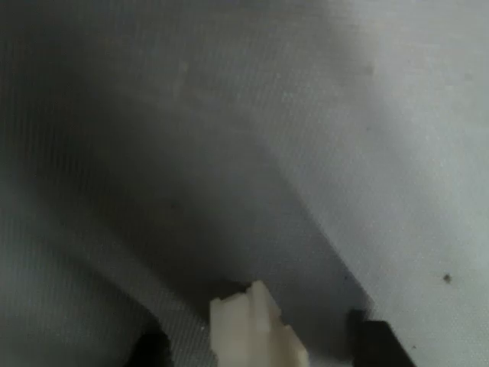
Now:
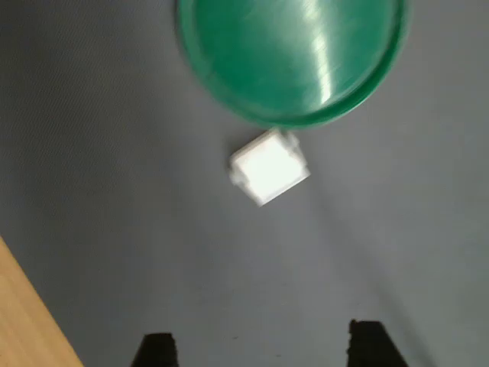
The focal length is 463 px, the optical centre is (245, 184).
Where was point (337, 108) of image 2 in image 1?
out of view
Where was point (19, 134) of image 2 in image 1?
out of view
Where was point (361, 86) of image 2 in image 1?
out of view
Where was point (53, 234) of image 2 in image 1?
out of view
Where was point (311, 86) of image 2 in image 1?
out of view
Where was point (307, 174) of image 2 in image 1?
out of view
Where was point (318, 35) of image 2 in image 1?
out of view
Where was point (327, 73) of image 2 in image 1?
out of view
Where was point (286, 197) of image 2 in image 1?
out of view
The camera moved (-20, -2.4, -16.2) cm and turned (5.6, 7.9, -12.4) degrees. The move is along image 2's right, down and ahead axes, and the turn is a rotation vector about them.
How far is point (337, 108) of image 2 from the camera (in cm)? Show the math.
In image 1: out of view, so can't triangulate
Depth by eye ~ 19.8 cm
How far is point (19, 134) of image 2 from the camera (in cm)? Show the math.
In image 1: out of view, so can't triangulate
Depth by eye ~ 19.2 cm
